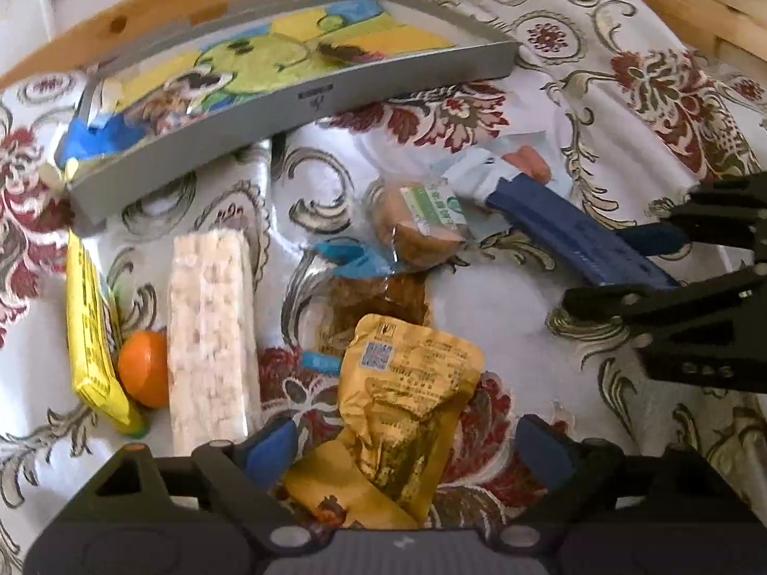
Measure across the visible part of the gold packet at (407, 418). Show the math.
Actual span ≈ 5.4 cm
Endpoints: (339, 392), (453, 436)
Span in pixels = √((453 − 339)² + (436 − 392)²) = 122 px
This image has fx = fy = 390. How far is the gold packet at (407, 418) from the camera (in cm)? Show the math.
Depth = focal length × actual span / span in pixels = 390 × 5.4 / 122 = 17.3 cm
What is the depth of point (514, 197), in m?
0.21
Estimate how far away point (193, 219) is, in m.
0.22
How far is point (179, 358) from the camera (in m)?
0.14
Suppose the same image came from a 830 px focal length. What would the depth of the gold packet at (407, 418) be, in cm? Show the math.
Depth = focal length × actual span / span in pixels = 830 × 5.4 / 122 = 36.7 cm
